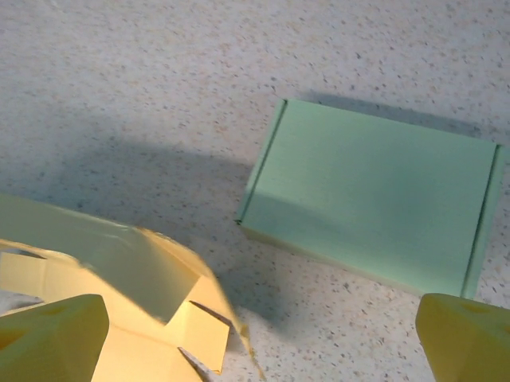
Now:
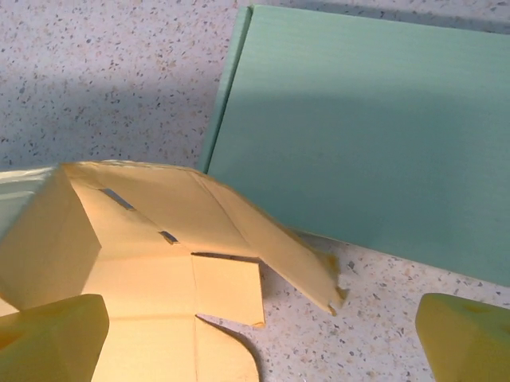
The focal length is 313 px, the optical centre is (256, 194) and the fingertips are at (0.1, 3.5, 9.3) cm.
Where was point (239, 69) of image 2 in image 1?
[275, 140]
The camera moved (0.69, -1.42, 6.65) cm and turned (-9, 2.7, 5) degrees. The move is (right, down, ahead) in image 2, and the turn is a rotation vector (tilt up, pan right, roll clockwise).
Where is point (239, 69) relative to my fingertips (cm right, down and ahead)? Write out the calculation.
Match in image 1: (275, 140)
Lens distortion: small
Corrected for the turn = (275, 140) rotated by (9, -2.7, -5) degrees = (254, 87)
Disparity in y = 87 − 69 = 18 px
Pixels from centre = 87 − 194 = -107 px
Depth = (focal length × move down − pixels from centre × move ahead) / disparity = (313 × (-1.42) − (-107) × 6.65) / 18 = (-444.46 − (-711.55)) / 18 = 267.09 / 18 = 14.8 cm
Right of the camera = (x − centre x) × depth / focal length = (239 − 256) × 14.8 / 313 = -0.8 cm
Down from the camera = (y − centre y) × depth / focal length = (69 − 194) × 14.8 / 313 = -5.9 cm
From the fingertips = (right, down, depth) − fingertips = (-0.8, -5.9, 14.8) − (0.1, 3.5, 9.3) = (-0.9, -9.4, 5.5) cm
Would closing now pinch that exact spot? no
